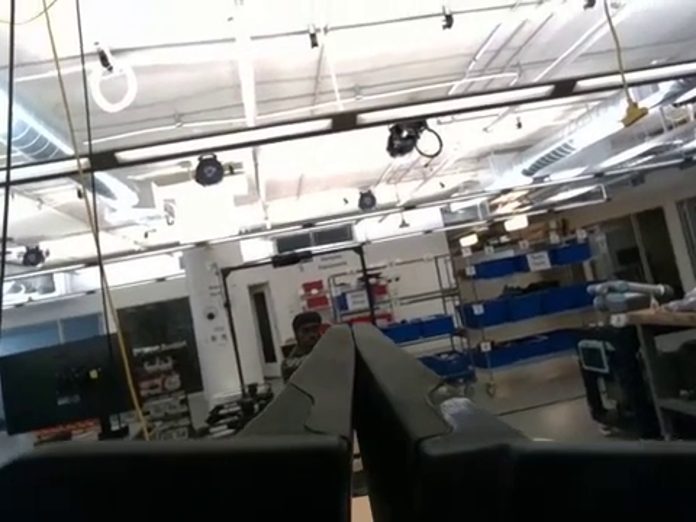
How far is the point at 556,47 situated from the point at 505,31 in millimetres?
593

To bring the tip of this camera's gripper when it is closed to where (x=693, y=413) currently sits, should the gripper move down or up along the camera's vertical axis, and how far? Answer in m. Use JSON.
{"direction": "down", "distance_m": 0.914}

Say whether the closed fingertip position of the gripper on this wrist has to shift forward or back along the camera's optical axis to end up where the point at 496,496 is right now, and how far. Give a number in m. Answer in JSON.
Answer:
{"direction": "back", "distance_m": 0.066}

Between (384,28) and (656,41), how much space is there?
233.4 cm

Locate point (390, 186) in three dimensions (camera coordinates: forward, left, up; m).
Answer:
(5.529, -0.488, 0.869)

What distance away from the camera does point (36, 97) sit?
2717 mm

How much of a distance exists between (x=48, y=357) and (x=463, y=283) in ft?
13.403

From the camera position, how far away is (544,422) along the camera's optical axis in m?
3.788

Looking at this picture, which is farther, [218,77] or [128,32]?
[218,77]

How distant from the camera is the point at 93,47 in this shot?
259.5 cm

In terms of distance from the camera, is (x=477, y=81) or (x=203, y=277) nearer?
(x=477, y=81)

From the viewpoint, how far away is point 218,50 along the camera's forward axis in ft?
9.492

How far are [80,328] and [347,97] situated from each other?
3410 millimetres

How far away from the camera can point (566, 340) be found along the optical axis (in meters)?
4.845

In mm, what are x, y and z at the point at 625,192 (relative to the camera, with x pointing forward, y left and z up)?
(5210, -2967, 738)

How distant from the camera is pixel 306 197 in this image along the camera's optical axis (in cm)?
537.3

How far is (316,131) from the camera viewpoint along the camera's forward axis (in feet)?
7.836

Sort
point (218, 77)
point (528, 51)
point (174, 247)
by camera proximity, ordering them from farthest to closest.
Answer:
point (174, 247), point (528, 51), point (218, 77)

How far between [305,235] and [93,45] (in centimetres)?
298.1

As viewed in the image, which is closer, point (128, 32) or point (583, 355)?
point (128, 32)

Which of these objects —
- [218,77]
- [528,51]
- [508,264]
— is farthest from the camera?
[508,264]

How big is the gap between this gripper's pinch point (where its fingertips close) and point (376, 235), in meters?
5.271

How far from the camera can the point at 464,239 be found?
538.0 cm

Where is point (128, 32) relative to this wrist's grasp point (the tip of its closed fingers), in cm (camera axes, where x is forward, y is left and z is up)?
(245.7, 124.6, 131.4)

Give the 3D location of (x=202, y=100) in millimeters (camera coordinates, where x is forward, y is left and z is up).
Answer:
(3385, 1074, 1179)

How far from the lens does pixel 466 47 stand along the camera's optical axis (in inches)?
138.99

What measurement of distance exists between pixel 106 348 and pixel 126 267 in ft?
9.403
